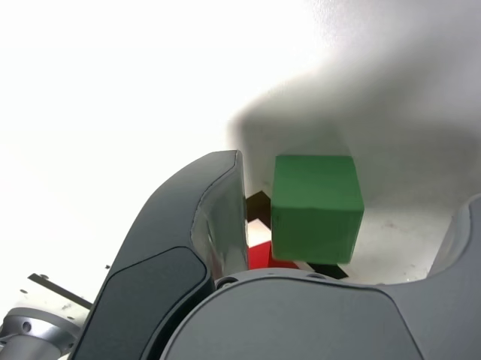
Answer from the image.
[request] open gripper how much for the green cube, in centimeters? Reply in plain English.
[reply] The physical width of the green cube comes out to 3.8 cm.
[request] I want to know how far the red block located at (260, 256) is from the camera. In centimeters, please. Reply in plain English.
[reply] Along the camera's viewing axis, the red block located at (260, 256) is 20.3 cm out.
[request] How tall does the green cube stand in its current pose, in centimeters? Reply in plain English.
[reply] The green cube stands 4.1 cm high.
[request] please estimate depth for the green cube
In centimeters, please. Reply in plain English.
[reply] The green cube has a depth from the camera of 12.8 cm.
